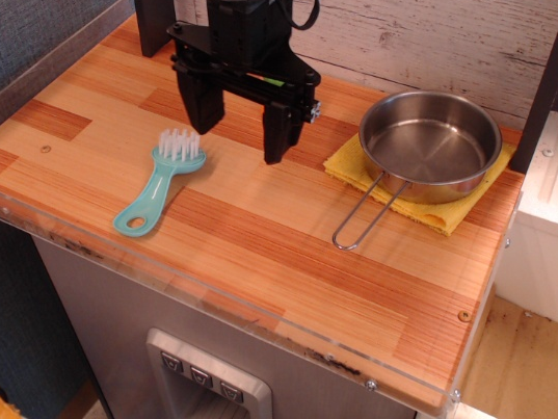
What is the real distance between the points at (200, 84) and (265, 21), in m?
0.065
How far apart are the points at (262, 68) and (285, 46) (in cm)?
2.5
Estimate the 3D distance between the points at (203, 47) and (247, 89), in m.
0.035
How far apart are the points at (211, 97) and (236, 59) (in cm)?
5.7
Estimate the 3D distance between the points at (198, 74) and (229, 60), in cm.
3.4
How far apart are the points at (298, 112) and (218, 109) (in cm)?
7.8
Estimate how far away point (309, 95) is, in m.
0.350
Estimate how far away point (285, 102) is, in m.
0.351
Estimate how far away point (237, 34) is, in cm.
34.0
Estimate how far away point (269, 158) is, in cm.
38.5
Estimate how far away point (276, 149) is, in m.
0.375
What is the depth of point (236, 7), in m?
0.329
